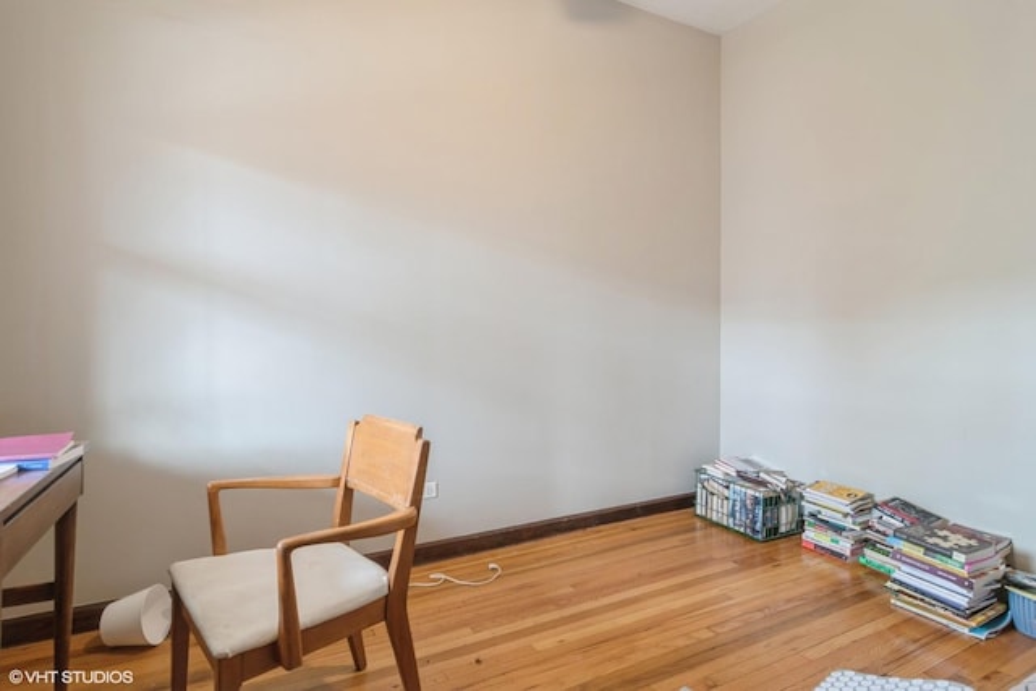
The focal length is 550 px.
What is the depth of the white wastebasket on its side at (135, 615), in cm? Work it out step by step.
Opposite edges: (100, 616), (172, 616)
True size ≈ 25.8 cm
Size in pixels = 172 - 100 = 72 px
Distance = focal length * true size / size in pixels = 550 * 25.8 / 72 = 197.1 cm
